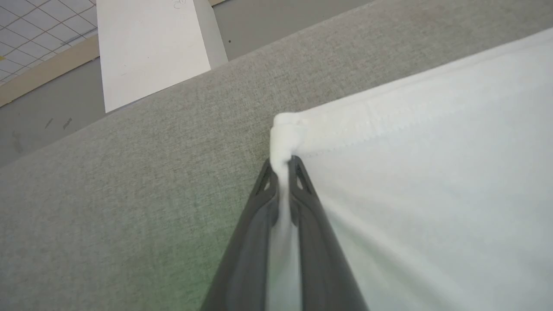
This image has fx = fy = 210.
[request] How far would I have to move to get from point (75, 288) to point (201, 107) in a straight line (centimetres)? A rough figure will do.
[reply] 12 centimetres.
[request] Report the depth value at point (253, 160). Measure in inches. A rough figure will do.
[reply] 4 inches.
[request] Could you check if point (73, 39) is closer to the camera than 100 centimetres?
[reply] Yes.
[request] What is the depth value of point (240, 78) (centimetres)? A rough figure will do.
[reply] 12 centimetres.
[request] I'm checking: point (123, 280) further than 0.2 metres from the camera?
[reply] No.
